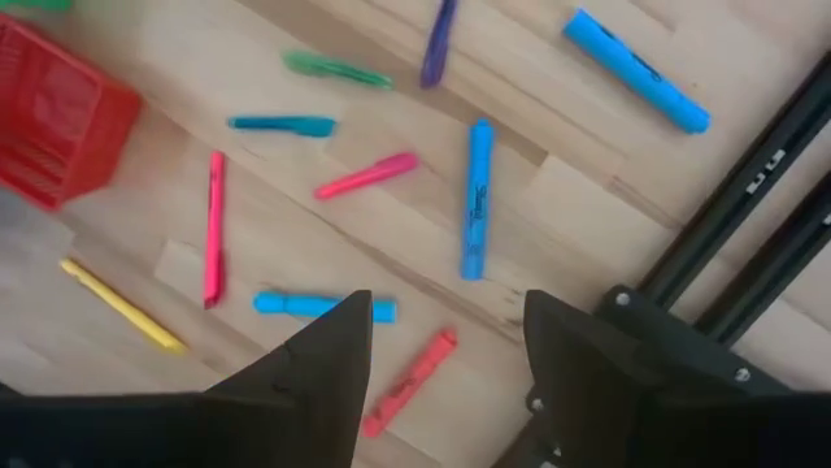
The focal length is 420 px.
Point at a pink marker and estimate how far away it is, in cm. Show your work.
Position in the image: (366, 176)
Edges: (314, 195), (416, 157)
Span in the image = √((416 − 314)² + (195 − 157)²) = 109 px
Real span ≈ 8.9 cm
Distance = focal length × real span ÷ span in the image = 420 × 8.9 ÷ 109 = 34.3 cm
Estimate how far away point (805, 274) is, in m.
0.30
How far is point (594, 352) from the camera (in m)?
0.07
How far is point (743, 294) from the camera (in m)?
0.30
